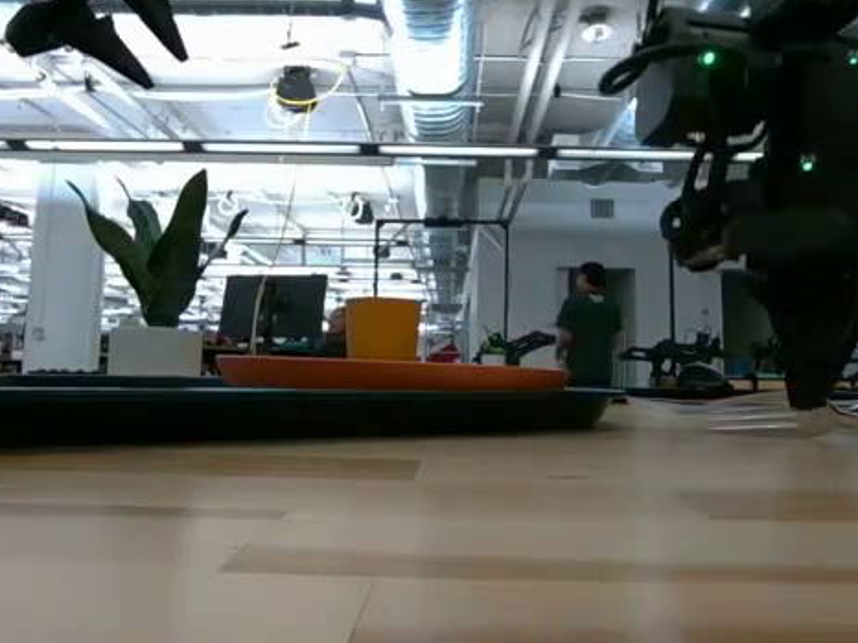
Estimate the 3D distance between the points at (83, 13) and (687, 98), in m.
0.504
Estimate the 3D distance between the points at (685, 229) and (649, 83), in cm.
8.9
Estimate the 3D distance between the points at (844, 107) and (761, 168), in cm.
4.9
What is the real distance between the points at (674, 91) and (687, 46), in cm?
2.4
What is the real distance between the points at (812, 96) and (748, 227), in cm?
10.8
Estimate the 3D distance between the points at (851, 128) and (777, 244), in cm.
10.5
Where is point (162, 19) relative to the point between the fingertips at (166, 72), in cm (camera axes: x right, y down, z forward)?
1.1, -3.2, -3.1
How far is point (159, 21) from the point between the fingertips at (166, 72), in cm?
4.7
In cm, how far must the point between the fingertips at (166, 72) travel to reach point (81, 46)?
6.6
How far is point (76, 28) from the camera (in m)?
0.500
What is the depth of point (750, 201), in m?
0.352
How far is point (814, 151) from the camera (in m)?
0.333
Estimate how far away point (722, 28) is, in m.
0.348
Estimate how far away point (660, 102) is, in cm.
34.1
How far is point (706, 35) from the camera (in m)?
0.330
